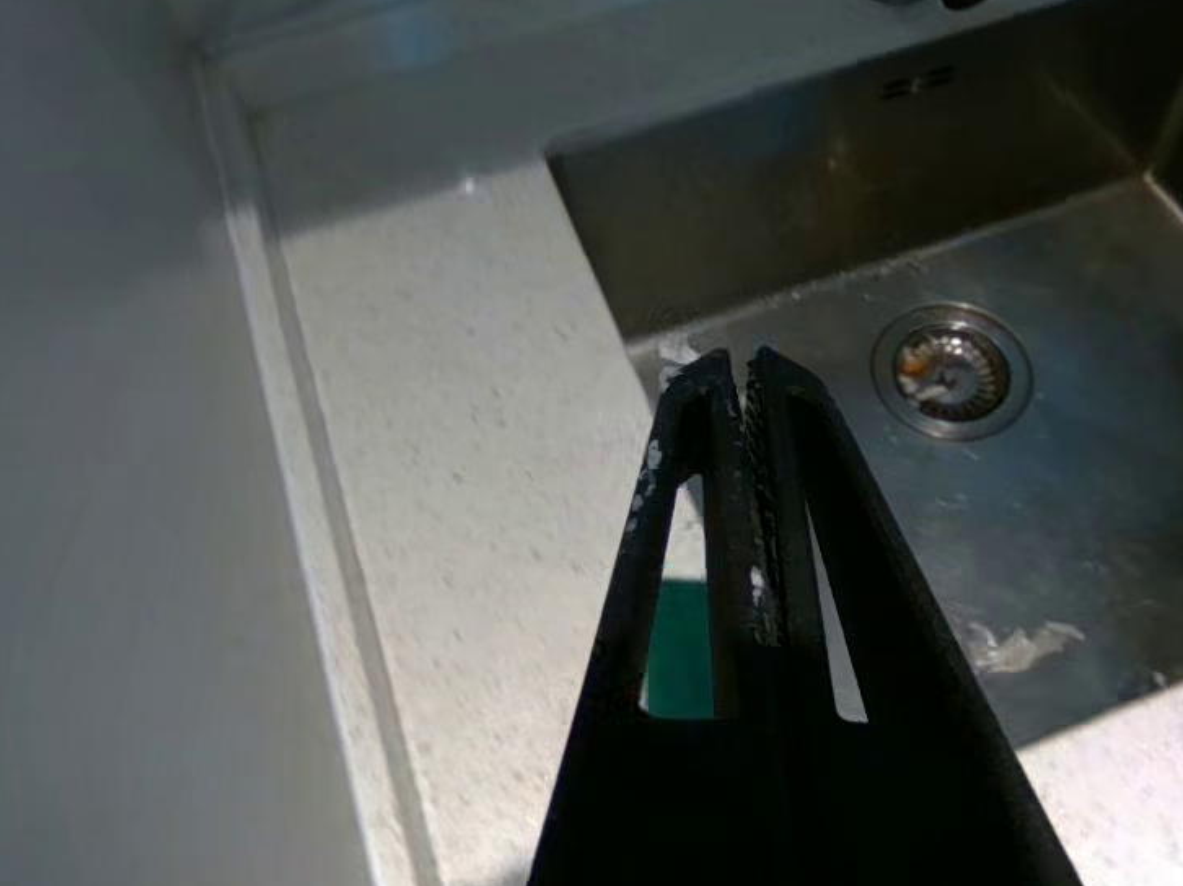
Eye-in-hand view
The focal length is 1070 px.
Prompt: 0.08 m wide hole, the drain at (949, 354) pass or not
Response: No

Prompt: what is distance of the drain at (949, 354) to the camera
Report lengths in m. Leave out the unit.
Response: 0.768

